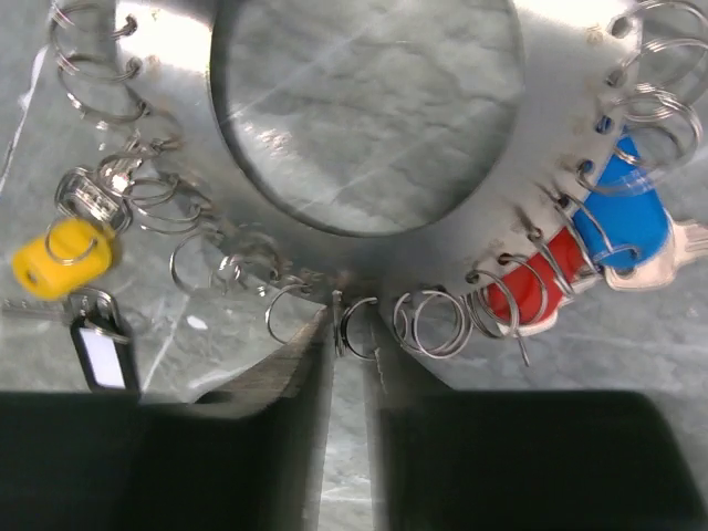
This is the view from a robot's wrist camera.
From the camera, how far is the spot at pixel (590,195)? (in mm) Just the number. 123
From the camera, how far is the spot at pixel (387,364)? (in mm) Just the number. 94
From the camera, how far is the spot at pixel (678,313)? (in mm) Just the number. 138
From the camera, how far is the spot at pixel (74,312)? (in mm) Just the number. 172
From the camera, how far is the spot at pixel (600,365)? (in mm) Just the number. 150
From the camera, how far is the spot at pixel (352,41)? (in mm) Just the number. 120
